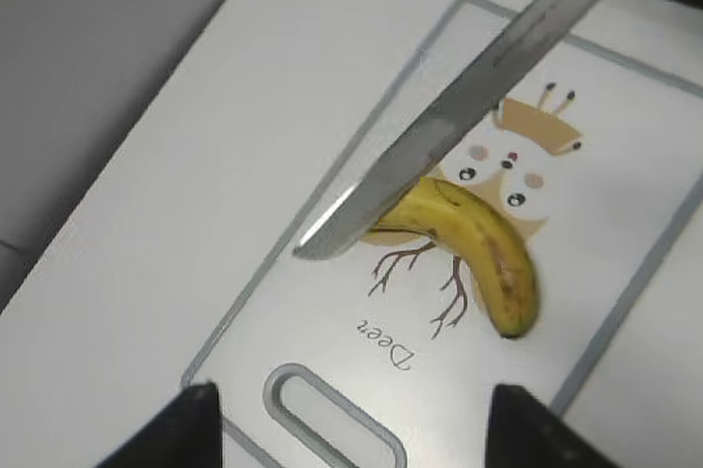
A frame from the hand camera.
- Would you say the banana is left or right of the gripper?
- Right.
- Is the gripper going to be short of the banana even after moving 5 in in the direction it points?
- Yes.
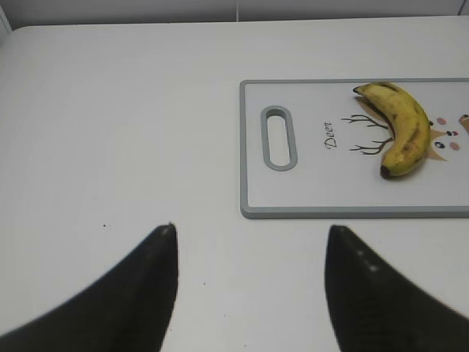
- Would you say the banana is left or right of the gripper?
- Right.
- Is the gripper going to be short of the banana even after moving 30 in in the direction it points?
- No.
